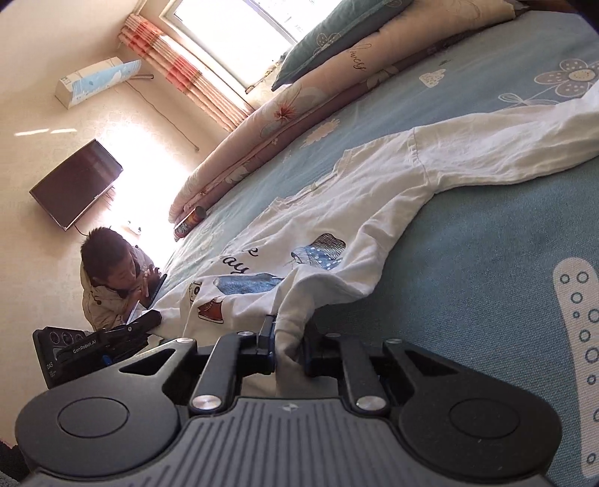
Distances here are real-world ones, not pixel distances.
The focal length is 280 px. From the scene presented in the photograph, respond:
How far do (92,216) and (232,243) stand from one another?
170.5 cm

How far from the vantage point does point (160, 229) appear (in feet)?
6.71

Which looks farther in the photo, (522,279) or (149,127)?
(149,127)

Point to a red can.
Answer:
(189, 223)

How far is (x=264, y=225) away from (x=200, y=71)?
249.6cm

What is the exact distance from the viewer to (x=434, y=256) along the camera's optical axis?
0.671 feet

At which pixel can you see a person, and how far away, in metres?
(112, 277), 0.899 metres

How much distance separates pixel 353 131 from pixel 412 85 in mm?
195

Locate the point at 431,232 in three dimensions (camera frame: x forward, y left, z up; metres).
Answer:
(0.224, -0.125, 0.022)

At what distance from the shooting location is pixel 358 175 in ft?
1.29

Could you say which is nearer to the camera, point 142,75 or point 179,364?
point 179,364

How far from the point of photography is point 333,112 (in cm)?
85.7

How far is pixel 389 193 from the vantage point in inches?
11.18

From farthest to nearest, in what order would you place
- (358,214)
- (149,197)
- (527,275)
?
1. (149,197)
2. (358,214)
3. (527,275)

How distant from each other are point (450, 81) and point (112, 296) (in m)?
1.24

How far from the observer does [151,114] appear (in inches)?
90.20

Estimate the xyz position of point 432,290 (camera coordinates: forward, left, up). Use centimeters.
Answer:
(18.8, -10.6, -2.4)

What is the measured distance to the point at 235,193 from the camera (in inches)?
42.47

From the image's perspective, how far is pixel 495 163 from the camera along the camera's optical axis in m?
0.19
